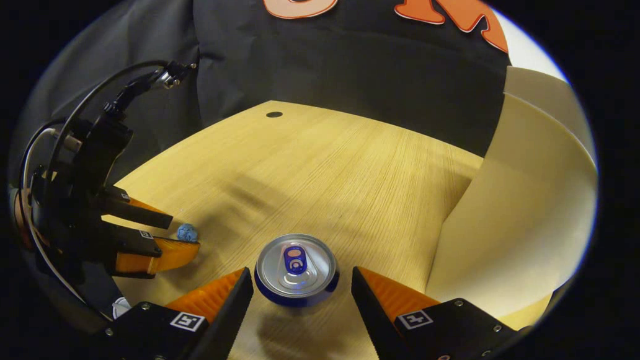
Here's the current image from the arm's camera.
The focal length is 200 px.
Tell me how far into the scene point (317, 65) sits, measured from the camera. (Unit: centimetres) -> It's about 55.0 cm away.
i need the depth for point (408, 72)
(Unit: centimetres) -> Looks like 43.9 cm.
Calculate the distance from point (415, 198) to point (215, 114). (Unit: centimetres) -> It comes to 77.2 cm.
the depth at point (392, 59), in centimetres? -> Looks like 42.9 cm.
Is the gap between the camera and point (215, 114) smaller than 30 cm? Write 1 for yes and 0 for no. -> 0
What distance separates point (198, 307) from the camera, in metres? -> 0.072 m from the camera.
